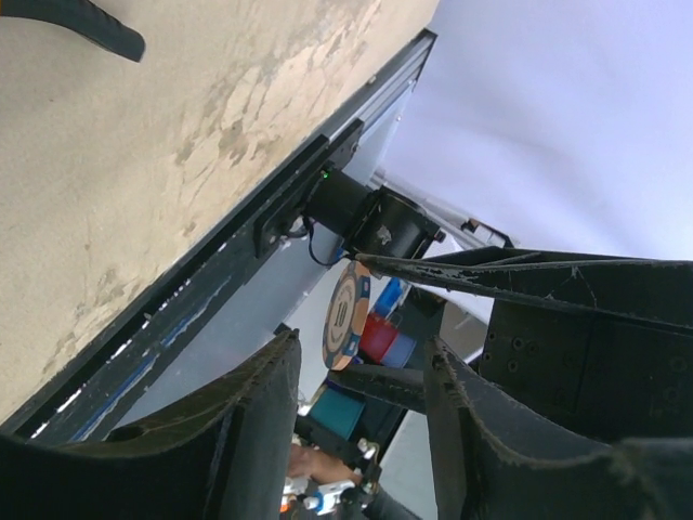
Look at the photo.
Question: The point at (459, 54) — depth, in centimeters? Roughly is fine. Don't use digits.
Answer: sixty-four centimetres

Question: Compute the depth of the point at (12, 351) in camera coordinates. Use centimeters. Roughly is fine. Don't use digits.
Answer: twenty-five centimetres

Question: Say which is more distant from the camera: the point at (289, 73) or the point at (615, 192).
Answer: the point at (615, 192)

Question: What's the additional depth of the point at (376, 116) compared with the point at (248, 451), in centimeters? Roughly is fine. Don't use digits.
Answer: fifty-three centimetres

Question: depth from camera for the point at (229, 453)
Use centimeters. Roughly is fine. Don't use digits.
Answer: eight centimetres

